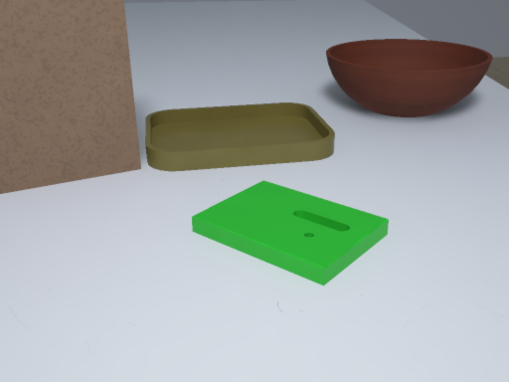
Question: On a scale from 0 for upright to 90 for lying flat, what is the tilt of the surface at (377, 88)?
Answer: 26°

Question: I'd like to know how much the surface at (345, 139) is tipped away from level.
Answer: 0°

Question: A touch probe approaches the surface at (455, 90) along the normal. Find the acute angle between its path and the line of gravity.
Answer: 62°

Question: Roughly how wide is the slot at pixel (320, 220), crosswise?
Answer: 7 mm

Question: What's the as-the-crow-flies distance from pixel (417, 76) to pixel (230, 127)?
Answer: 126 mm

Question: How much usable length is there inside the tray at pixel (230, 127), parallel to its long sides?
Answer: 107 mm

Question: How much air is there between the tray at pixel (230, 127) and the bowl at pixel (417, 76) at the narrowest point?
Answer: 30 mm

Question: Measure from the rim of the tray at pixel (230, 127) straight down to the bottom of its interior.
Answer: 9 mm

